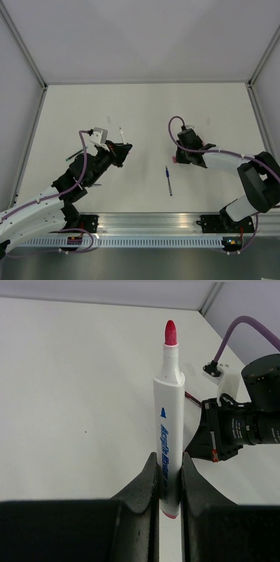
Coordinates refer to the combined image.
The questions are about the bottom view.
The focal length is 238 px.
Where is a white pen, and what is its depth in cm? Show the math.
Position in the image: (169, 403)
Edges: (155, 419), (183, 419)
Size in the image = 183 - 155 = 28 px
Physical size ≈ 1.1 cm
Distance from the camera = focal length × physical size / size in the image = 238 × 1.1 / 28 = 9.3 cm
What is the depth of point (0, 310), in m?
0.469
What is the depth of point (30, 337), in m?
0.461
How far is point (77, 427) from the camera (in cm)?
39.2
